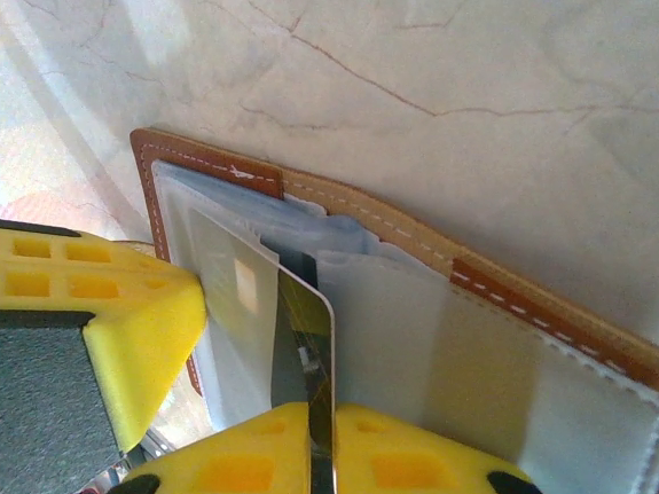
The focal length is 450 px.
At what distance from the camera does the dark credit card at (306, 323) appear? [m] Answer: Approx. 0.086 m.
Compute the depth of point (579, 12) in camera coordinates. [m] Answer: Approx. 0.052 m.
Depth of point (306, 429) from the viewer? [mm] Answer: Approx. 77 mm.
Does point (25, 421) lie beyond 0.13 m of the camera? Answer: No.
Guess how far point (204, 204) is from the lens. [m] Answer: Approx. 0.104 m.
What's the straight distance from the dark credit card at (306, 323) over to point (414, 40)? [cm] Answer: Approx. 5.2 cm.
